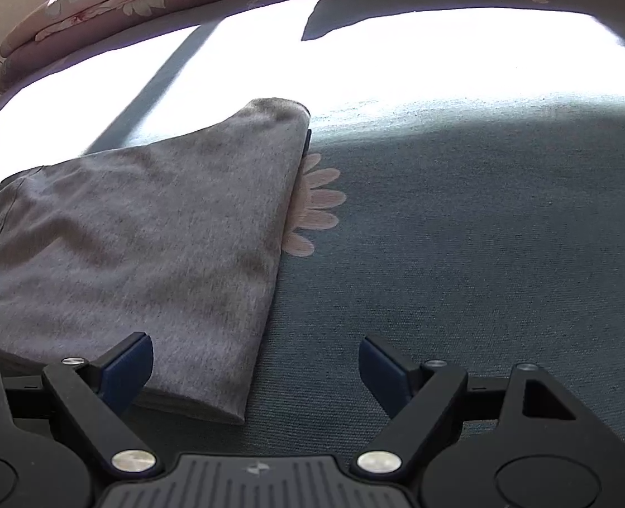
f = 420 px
Input: Estimate depth: the blue-green bedcover seen at (496,252). A rough figure will do.
Output: 219 mm
Input: Which has the larger distance to the camera, point (511,137) or point (492,286)?
Output: point (511,137)
Input: How far are the blue-green bedcover seen at (496,252) and point (222,208) from each other? A rough figure will do.
Output: 173 mm
Input: From the camera, how far is point (381,318)? A rough figure will do.
Output: 208 mm
Input: Work out how far point (55,119) is from the camera's viewpoint. A rough figure will do.
Output: 565 mm
Input: Which is further into the scene, point (222,208) or point (399,3)?
Output: point (399,3)
